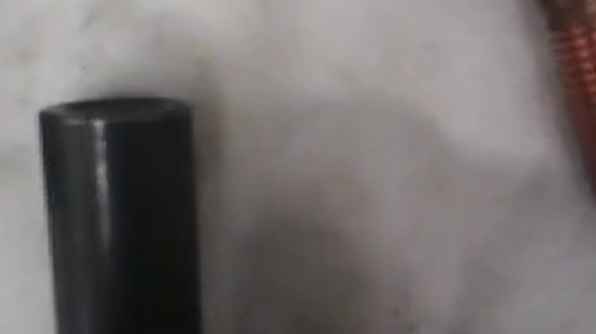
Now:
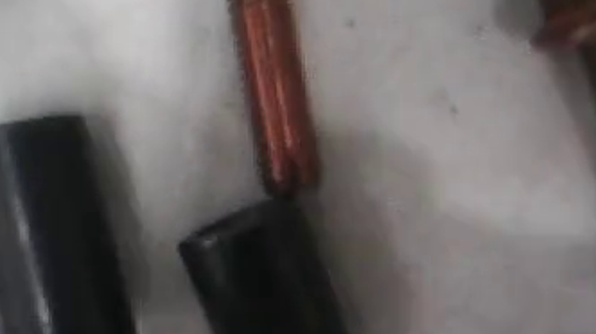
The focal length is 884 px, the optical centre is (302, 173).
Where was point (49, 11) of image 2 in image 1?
out of view
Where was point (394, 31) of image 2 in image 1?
out of view
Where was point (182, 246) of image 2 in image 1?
moved
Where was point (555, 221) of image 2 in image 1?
out of view
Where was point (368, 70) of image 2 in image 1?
out of view
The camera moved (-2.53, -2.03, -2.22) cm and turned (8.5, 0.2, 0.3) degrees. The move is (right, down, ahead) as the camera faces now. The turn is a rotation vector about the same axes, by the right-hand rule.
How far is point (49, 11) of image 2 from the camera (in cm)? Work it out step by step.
In image 1: out of view, so can't triangulate
Depth by eye ≈ 13.4 cm
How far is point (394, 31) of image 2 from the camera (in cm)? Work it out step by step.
In image 1: out of view, so can't triangulate
Depth by eye ≈ 13.7 cm
